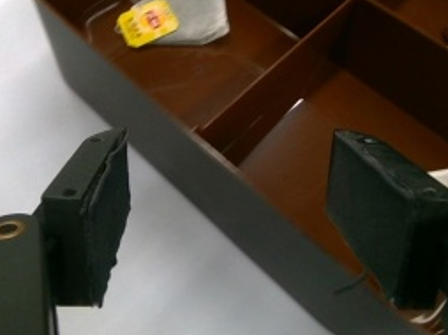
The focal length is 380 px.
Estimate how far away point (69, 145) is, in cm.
19.8
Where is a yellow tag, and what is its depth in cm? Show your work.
Position in the image: (147, 22)
Opposite edges: (122, 33), (170, 11)
Size in pixels = sqrt((170 - 122)**2 + (33 - 11)**2) = 53 px
Physical size ~ 3.2 cm
Depth = focal length * physical size / size in pixels = 380 * 3.2 / 53 = 22.9 cm
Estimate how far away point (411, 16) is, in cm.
25.3
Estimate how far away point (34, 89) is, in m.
0.212
